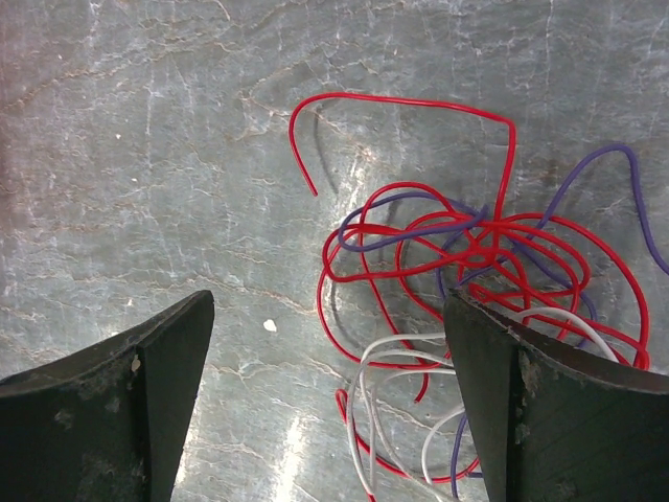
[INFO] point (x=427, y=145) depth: 16.0 centimetres
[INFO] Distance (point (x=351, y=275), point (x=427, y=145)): 6.3 centimetres
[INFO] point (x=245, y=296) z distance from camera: 20.7 centimetres
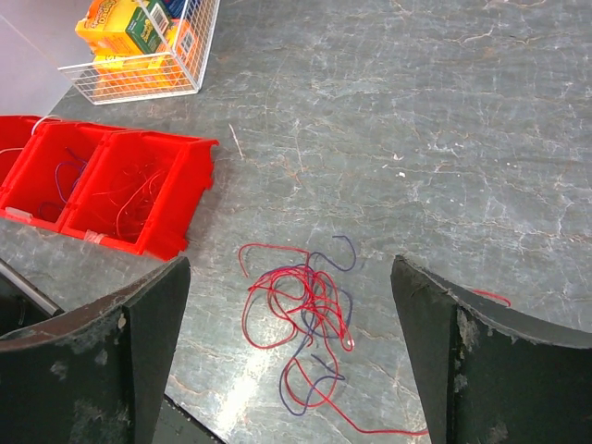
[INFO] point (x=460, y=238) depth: 38.7 centimetres
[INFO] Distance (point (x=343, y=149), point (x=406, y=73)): 14.1 centimetres
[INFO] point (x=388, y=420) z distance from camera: 33.9 centimetres
